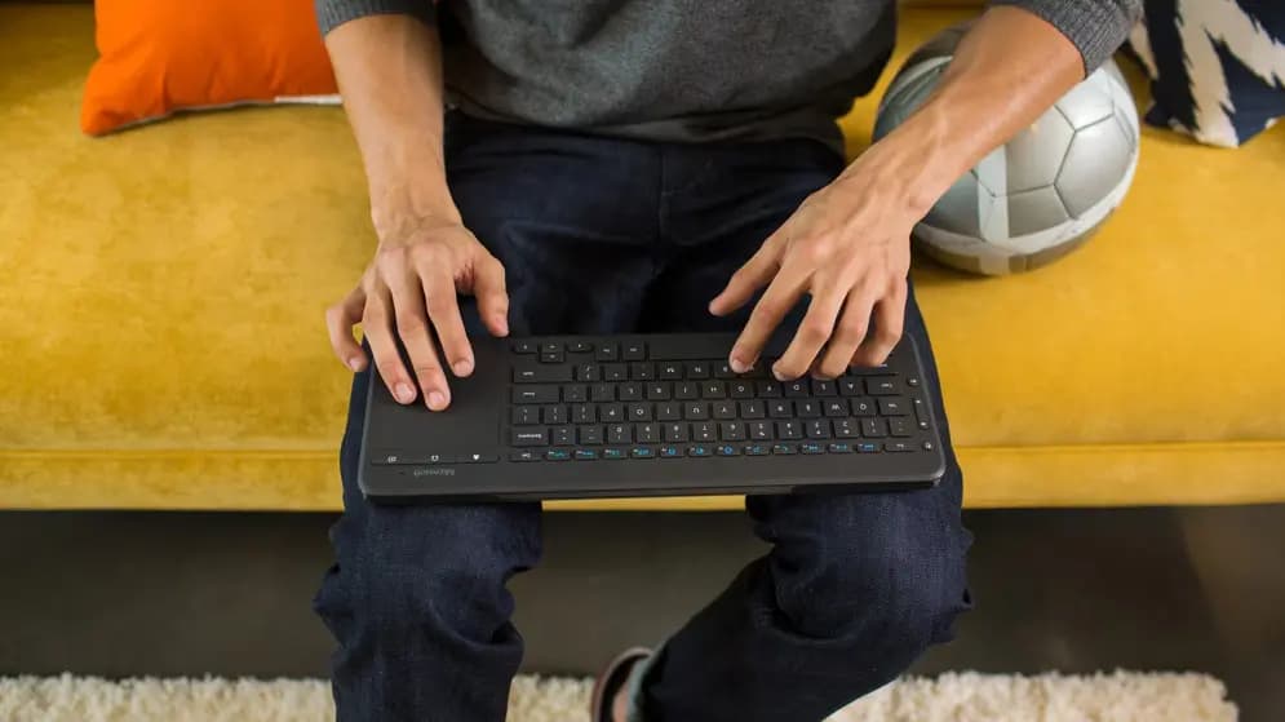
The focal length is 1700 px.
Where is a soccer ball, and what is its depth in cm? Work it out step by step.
Location: (1024, 171)
Edges: (874, 137), (1135, 160)
Size in the image = √((1135 - 874)² + (160 - 137)²) = 262 px
Real size ≈ 20.4 cm
Depth = focal length · real size / size in the image = 1700 · 20.4 / 262 = 132.4 cm
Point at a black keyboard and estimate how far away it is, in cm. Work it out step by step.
Location: (651, 422)
Edges: (367, 428), (930, 417)
Size in the image = √((930 - 367)² + (428 - 417)²) = 563 px
Real size ≈ 38.6 cm
Depth = focal length · real size / size in the image = 1700 · 38.6 / 563 = 116.6 cm
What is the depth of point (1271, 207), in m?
1.446
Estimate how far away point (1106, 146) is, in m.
1.317
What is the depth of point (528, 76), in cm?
130.8
